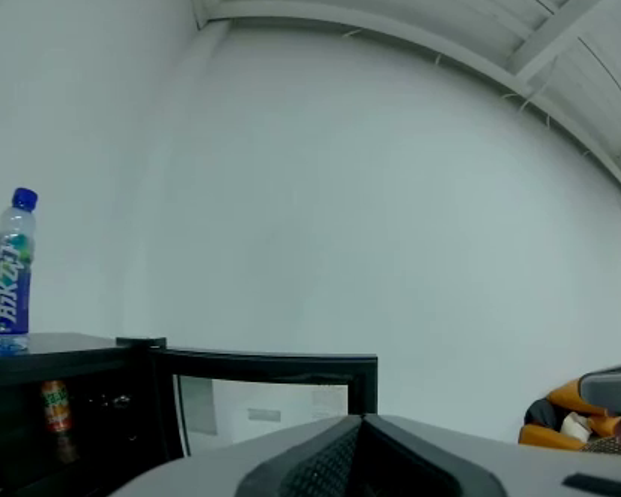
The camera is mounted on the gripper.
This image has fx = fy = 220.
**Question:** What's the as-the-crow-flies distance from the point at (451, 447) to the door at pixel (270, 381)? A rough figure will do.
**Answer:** 30 cm

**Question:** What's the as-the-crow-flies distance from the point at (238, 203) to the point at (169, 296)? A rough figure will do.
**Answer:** 40 cm

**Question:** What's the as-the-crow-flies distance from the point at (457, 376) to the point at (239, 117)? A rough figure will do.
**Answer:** 140 cm

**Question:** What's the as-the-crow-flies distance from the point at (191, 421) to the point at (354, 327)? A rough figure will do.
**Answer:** 55 cm

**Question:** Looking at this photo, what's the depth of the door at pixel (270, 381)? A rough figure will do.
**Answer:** 30 cm

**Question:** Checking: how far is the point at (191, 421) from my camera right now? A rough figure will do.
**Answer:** 31 cm

